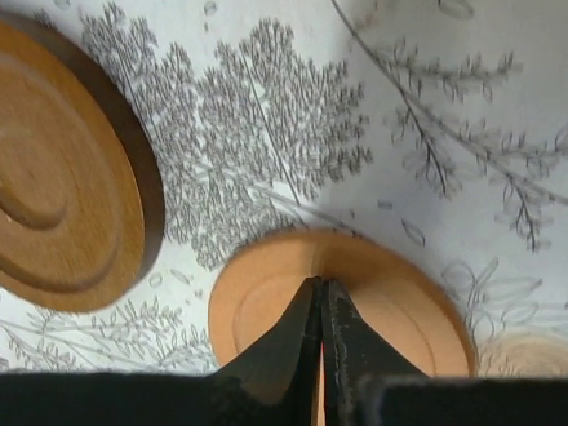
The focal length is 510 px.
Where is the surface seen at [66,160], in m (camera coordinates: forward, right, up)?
(0.171, -0.071, 0.017)

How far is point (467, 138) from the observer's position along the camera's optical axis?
0.12 metres

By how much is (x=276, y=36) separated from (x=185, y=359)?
0.432ft

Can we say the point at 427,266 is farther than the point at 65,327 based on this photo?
No

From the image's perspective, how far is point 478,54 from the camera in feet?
0.37

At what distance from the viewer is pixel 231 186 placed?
0.16m

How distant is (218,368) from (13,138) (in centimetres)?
11.0

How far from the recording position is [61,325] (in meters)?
0.23

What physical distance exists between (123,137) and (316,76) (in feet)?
0.21

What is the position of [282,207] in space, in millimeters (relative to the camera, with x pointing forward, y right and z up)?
(153, 0, 2)

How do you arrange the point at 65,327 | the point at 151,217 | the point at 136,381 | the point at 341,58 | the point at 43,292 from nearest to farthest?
the point at 136,381, the point at 341,58, the point at 151,217, the point at 43,292, the point at 65,327

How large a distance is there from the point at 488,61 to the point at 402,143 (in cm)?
2.9

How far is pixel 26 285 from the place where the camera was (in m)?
0.20

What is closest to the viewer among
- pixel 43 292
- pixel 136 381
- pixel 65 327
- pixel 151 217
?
pixel 136 381

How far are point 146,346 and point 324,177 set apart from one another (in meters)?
0.12

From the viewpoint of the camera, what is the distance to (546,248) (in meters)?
0.12

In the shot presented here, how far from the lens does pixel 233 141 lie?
0.15m

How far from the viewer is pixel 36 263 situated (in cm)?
20.1

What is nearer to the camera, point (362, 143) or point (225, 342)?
point (362, 143)

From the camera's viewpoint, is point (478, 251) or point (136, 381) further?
point (478, 251)

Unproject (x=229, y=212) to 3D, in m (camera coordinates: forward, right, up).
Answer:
(0.163, -0.017, 0.000)

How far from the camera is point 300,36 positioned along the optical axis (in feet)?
0.42

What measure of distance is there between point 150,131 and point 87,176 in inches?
1.08
